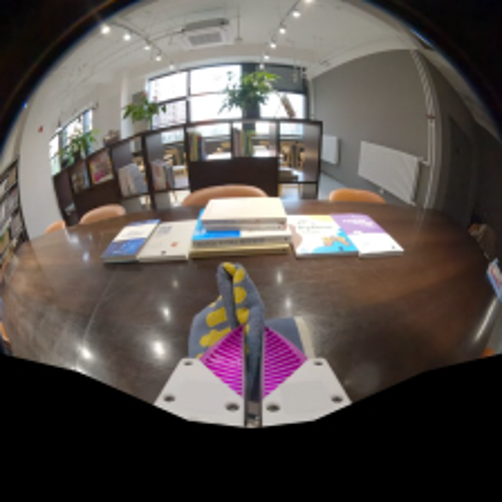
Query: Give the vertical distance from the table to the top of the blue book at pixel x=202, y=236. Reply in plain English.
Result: Its top is 54 mm up.
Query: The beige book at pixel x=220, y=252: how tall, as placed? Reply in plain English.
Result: Its top is 22 mm up.
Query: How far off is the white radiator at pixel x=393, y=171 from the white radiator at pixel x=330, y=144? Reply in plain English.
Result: Roughly 2342 mm in a straight line.
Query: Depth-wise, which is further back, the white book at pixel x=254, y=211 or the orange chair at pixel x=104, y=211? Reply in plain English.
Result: Probably the orange chair.
